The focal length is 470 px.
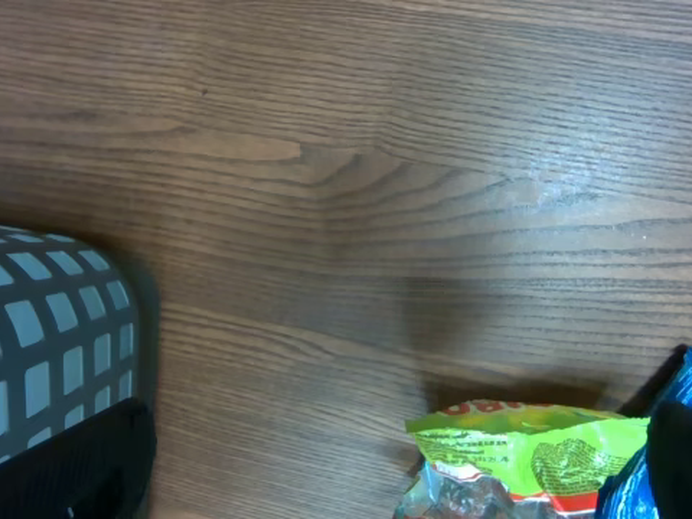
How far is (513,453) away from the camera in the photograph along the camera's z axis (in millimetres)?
247

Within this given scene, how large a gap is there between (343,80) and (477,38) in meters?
0.086

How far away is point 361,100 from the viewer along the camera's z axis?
0.296m

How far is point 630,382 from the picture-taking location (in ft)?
0.919

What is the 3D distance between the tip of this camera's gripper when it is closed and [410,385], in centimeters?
22.8

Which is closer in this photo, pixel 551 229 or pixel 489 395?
pixel 551 229

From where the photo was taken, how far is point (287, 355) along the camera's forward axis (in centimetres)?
33.1

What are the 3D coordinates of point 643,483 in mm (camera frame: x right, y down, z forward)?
(174, 132, 256)

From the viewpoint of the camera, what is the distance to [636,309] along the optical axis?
0.273m

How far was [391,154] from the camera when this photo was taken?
0.970 feet

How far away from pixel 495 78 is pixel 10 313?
27.5cm

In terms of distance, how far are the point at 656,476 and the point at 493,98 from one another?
0.795ft

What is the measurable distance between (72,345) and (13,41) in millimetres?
235

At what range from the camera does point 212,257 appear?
334 mm

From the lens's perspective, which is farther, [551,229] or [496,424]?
[551,229]

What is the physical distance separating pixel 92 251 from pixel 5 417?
0.390 ft

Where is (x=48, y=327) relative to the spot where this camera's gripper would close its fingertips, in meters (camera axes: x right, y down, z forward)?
(-0.148, -0.002, 0.139)

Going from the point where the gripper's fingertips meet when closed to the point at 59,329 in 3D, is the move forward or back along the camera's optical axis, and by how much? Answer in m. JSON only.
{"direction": "forward", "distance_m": 0.145}

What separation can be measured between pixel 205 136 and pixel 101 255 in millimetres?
100

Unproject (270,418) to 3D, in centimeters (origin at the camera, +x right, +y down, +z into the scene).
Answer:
(-5.3, 11.4, 34.1)

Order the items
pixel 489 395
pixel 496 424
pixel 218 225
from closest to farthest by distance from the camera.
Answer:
pixel 496 424, pixel 489 395, pixel 218 225

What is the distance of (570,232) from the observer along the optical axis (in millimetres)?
277

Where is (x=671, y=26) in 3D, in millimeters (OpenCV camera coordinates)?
(186, -134, 248)

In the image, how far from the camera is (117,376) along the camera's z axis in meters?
0.288

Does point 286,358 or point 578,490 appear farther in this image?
point 286,358

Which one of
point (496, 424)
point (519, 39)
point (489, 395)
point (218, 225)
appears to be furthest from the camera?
point (218, 225)

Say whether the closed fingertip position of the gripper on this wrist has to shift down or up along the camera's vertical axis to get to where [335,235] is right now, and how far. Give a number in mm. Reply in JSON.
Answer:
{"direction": "up", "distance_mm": 50}
